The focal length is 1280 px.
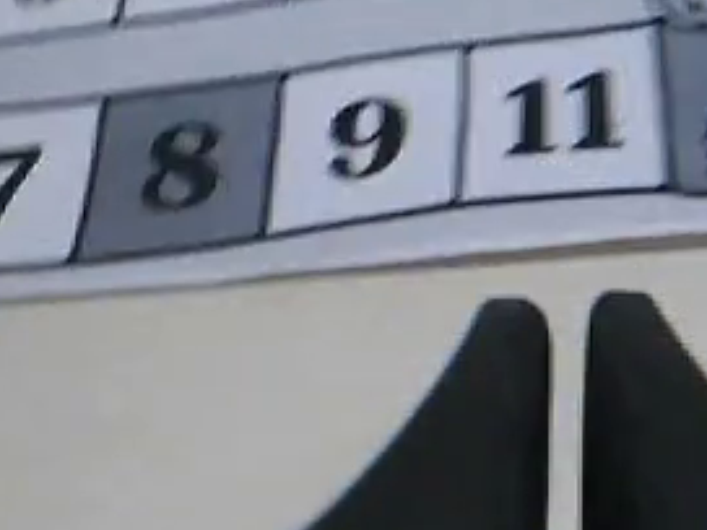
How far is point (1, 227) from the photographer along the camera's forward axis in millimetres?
319

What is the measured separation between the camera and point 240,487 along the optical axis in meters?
0.27

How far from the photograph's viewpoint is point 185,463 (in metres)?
0.28

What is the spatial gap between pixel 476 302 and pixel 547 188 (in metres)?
0.03

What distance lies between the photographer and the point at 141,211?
0.31 m

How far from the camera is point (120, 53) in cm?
33.2

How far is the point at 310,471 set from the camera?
0.879 ft

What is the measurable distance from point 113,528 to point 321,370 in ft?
0.17

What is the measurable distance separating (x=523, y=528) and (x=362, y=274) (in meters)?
0.20

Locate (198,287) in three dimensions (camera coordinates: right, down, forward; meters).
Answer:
(-0.034, 0.004, 0.294)

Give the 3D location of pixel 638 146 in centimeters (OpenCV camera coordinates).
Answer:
(6.1, -2.5, 27.0)

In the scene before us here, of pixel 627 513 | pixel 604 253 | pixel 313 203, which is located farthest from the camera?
pixel 313 203

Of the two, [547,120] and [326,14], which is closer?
[547,120]

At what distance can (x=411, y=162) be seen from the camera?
0.946 ft

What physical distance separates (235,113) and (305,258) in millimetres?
46

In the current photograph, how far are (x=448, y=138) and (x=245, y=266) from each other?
0.173 feet

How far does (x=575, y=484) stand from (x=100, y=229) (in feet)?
0.69

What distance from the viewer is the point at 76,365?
29.7cm

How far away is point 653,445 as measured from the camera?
8.7 centimetres

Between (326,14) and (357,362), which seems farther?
(326,14)

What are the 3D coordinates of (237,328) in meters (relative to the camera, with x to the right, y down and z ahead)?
(-0.024, 0.013, 0.287)

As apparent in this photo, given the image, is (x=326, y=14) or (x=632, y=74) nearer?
(x=632, y=74)

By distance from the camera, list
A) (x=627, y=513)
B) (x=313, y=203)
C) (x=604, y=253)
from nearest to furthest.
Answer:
1. (x=627, y=513)
2. (x=604, y=253)
3. (x=313, y=203)
